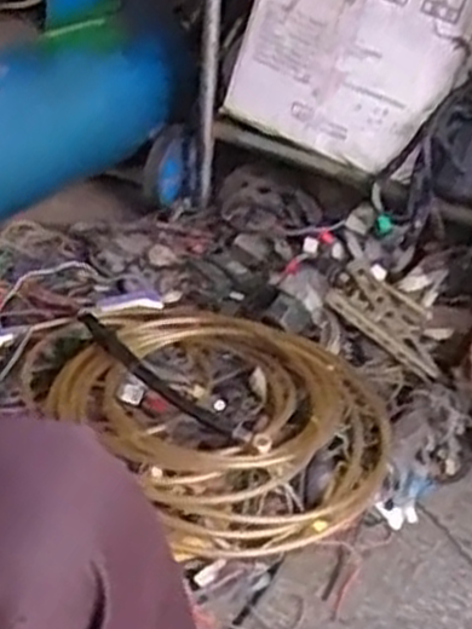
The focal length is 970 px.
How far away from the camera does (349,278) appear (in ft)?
4.125

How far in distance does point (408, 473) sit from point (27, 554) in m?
0.778

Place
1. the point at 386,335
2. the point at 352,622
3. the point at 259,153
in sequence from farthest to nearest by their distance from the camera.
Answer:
the point at 259,153 > the point at 386,335 > the point at 352,622

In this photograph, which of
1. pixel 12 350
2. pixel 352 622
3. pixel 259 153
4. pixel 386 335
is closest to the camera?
pixel 352 622

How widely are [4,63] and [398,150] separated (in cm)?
52.3

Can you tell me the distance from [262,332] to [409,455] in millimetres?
222

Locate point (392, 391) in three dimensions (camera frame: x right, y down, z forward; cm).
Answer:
(17.8, 8.7, 111.0)

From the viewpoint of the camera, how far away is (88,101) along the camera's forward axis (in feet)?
4.992

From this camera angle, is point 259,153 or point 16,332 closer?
point 16,332

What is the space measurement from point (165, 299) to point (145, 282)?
0.036 meters

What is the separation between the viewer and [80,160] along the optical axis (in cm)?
154.6

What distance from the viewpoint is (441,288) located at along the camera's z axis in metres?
1.282

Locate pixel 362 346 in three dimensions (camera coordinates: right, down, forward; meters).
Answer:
(0.153, 0.038, 1.179)

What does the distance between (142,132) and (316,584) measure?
850mm

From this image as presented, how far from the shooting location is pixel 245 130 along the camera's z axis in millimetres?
1437

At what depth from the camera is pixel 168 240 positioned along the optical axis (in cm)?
134.4

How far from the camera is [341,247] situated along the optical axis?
4.203ft

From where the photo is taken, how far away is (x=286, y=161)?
141.4cm

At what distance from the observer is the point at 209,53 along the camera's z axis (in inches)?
54.75

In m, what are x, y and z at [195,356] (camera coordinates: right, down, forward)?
(-0.047, 0.048, 1.124)

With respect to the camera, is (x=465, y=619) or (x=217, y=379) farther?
(x=217, y=379)

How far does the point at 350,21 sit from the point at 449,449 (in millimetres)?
582

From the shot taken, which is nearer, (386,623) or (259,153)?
(386,623)
